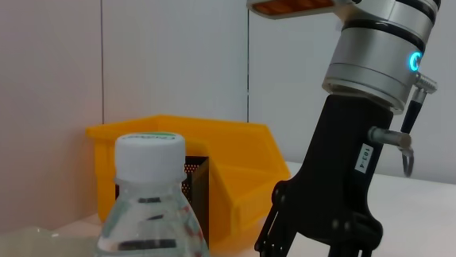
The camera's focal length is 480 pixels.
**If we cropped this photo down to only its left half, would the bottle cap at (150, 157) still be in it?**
Yes

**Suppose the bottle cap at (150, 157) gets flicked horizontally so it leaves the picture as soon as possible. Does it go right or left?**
Left

